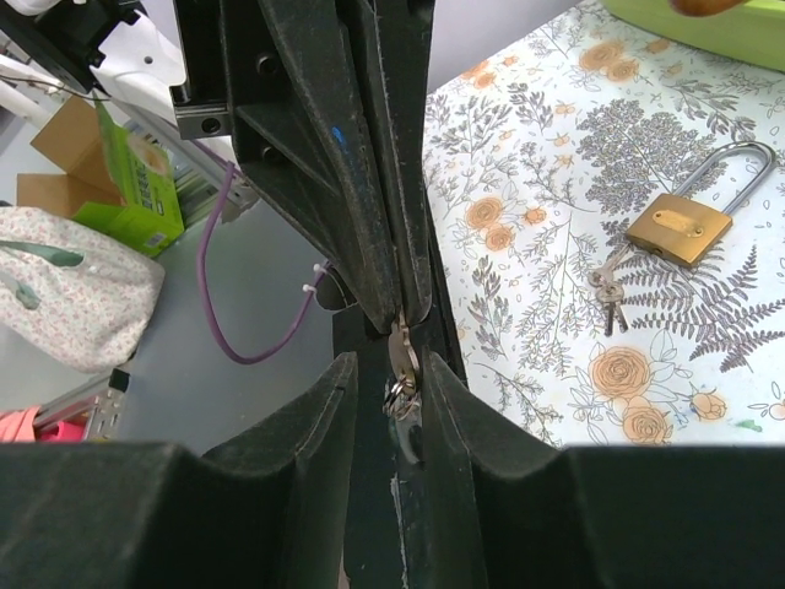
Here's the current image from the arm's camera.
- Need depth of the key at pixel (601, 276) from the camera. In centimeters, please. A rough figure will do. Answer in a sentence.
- The distance from the camera to the key at pixel (601, 276) is 38 cm.
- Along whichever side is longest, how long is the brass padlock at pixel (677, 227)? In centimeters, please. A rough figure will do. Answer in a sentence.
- The object referred to as the brass padlock at pixel (677, 227) is roughly 12 cm long.
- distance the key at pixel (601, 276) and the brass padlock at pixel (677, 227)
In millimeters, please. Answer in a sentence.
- The actual distance between the key at pixel (601, 276) and the brass padlock at pixel (677, 227) is close to 64 mm.
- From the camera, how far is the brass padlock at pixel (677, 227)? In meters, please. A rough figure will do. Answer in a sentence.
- The brass padlock at pixel (677, 227) sits 0.36 m from the camera.
